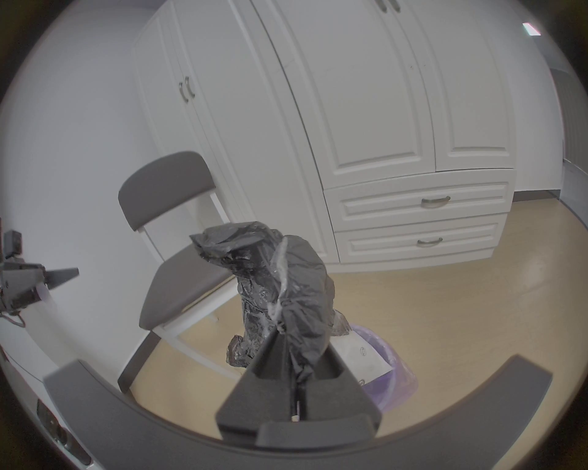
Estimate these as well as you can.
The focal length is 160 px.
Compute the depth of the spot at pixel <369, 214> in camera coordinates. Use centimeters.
55.5 centimeters, roughly.
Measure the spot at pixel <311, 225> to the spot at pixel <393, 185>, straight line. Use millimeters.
That's roughly 348 millimeters.
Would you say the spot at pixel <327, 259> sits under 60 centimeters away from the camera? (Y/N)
N
